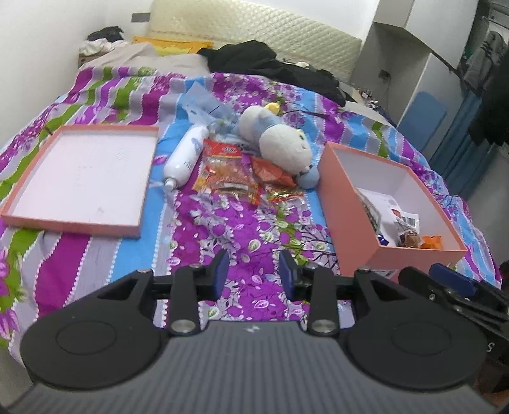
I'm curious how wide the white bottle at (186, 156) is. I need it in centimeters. 5.7 cm
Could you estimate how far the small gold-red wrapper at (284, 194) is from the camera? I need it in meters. 0.540 m
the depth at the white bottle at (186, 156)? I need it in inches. 19.1 in
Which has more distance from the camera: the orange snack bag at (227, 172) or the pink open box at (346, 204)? the orange snack bag
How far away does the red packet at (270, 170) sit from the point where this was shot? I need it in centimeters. 54.3 cm
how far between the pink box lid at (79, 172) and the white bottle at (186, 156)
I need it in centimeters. 25.7 cm
